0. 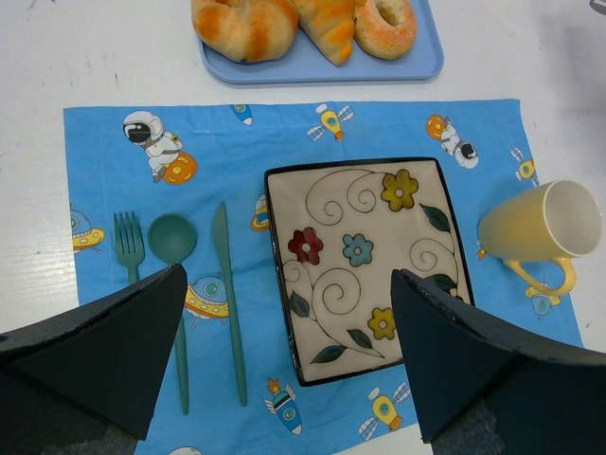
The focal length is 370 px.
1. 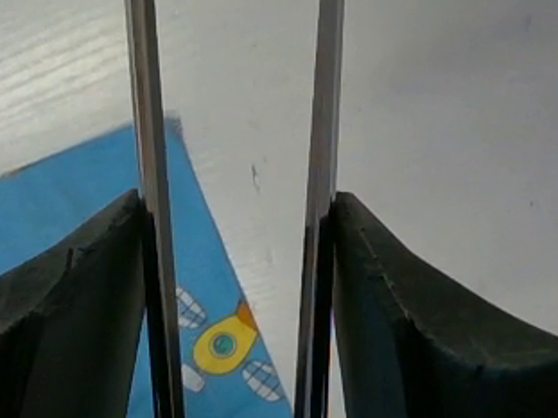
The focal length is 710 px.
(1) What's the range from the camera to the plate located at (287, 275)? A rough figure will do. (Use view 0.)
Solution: About 0.35 m
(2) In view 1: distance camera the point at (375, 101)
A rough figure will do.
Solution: About 0.28 m
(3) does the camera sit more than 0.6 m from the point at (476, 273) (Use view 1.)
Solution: No
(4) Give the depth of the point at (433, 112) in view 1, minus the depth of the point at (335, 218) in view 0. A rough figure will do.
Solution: -0.11 m
